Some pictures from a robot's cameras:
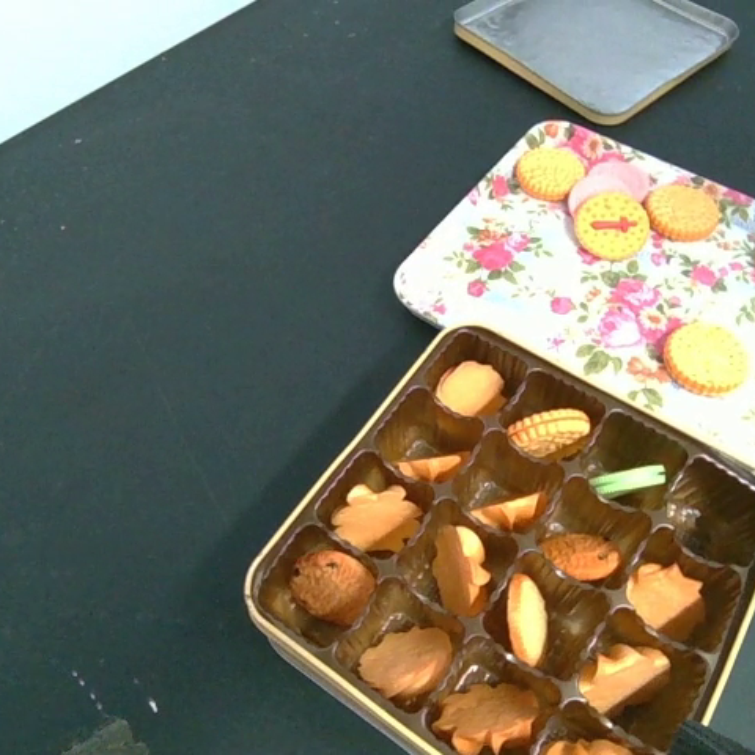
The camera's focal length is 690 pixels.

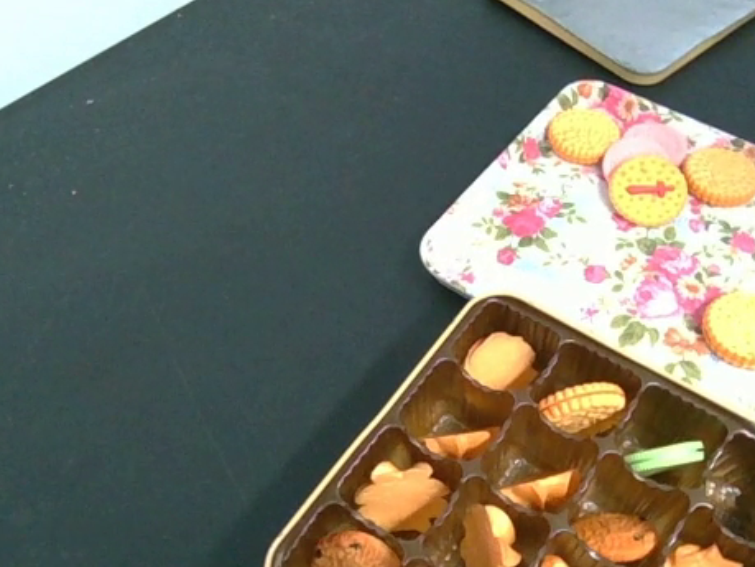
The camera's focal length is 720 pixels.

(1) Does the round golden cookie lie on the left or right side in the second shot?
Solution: right
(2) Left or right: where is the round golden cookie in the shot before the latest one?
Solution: right
